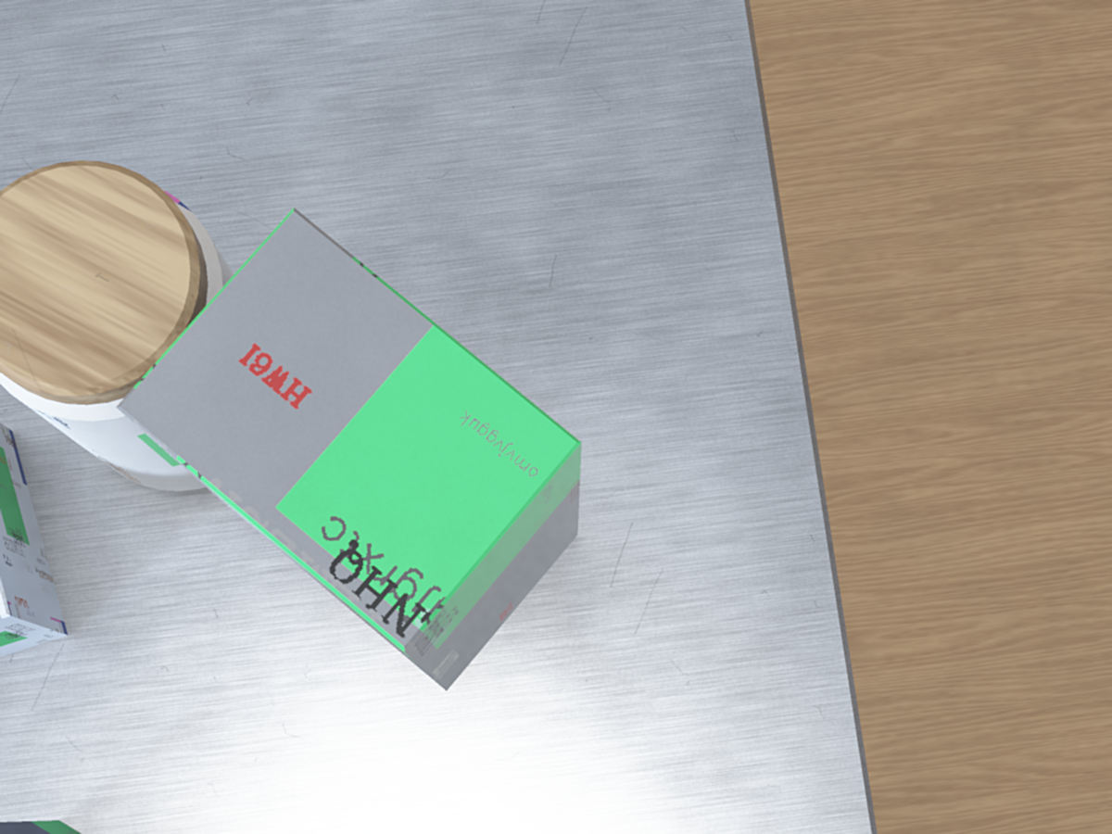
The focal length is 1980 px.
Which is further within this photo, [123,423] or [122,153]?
[122,153]

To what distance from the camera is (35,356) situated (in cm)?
47.4

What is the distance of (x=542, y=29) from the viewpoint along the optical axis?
636mm

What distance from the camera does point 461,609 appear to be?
1.563 ft

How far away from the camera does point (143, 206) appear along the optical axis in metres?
0.48

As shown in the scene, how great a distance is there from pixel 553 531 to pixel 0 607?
15.1 cm

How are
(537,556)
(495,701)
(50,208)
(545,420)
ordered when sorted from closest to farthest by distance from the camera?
(545,420) → (50,208) → (537,556) → (495,701)

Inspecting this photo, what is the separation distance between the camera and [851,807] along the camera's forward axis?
58.8 centimetres

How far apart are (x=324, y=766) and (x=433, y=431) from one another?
17.9cm

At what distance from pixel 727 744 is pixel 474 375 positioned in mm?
190

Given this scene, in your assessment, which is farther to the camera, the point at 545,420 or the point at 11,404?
the point at 11,404

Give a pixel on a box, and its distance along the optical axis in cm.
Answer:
[366, 447], 44.9 cm

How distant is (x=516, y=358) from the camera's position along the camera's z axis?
61.5 centimetres

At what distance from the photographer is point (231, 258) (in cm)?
62.2

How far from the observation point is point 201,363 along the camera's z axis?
0.45 metres

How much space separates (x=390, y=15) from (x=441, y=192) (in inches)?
2.43

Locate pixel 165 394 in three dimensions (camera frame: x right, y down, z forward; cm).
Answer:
(-8.9, -0.5, 45.2)

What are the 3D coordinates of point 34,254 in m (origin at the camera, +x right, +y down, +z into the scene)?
(-0.126, -0.039, 0.479)
